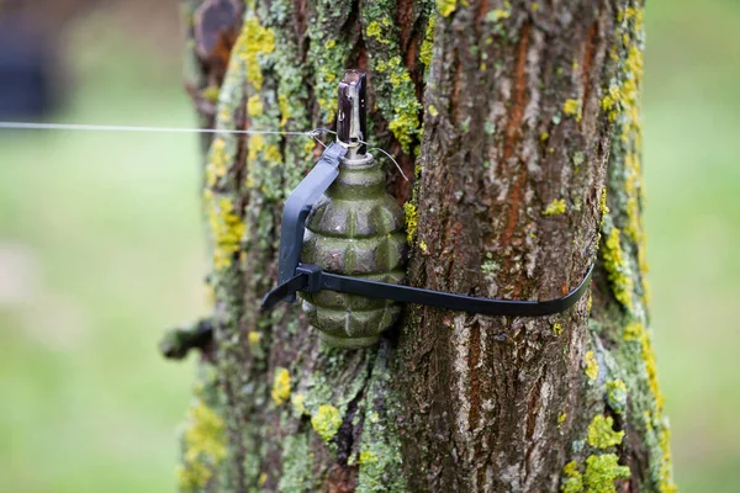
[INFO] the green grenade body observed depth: 58.3 centimeters
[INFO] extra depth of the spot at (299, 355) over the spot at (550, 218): 12.8 centimeters
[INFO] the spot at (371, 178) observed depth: 58.9 centimeters
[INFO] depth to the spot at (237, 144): 70.3 centimeters
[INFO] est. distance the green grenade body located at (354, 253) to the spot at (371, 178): 3.8 centimeters
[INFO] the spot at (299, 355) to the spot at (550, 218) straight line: 19.1 centimeters
